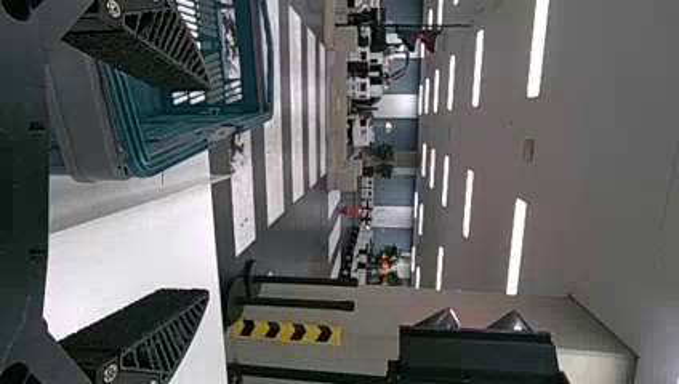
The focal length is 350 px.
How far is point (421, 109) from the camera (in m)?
10.446
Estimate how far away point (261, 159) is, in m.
3.064
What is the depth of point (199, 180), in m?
0.574
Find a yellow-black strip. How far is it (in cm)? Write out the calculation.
Position in the image: (289, 332)
Endpoints: (232, 330), (340, 335)
Span in pixels = √((340 − 232)² + (335 − 330)²) = 108 px
True span ≈ 78.2 cm
Depth = focal length × true span / span in pixels = 350 × 78.2 / 108 = 253.4 cm
